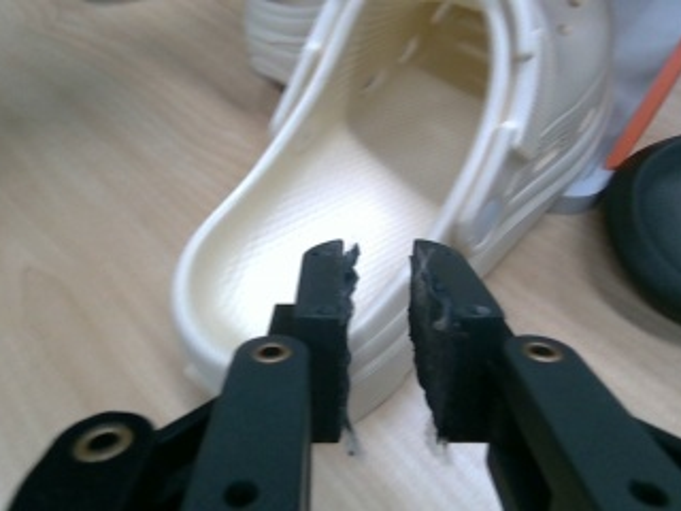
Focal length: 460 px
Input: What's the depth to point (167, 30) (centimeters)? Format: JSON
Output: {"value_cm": 35.1}
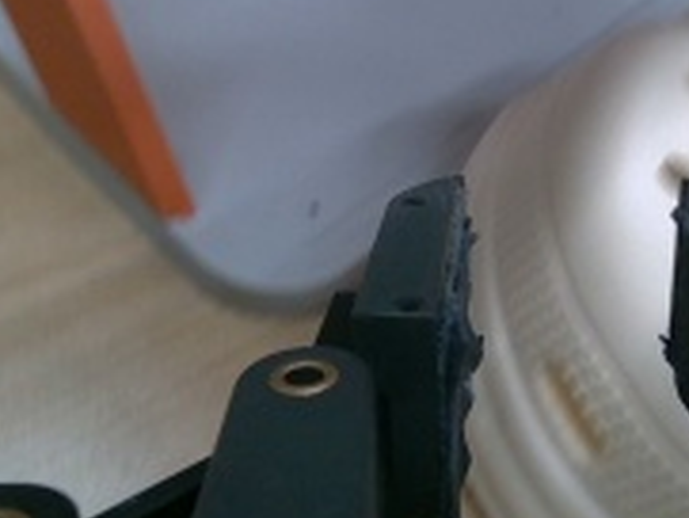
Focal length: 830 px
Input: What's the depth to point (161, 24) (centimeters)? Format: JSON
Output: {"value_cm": 21.0}
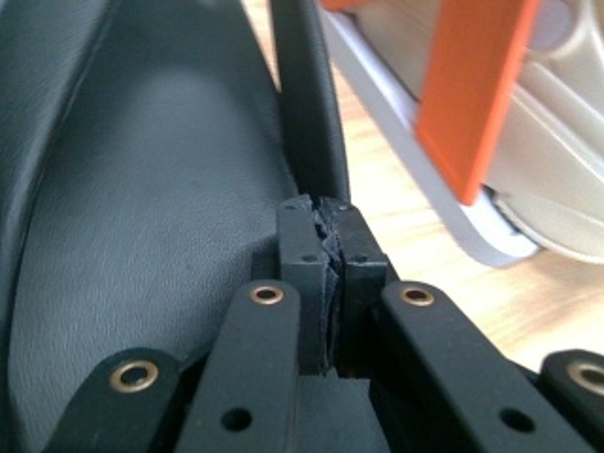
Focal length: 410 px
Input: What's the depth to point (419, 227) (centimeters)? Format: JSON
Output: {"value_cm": 17.2}
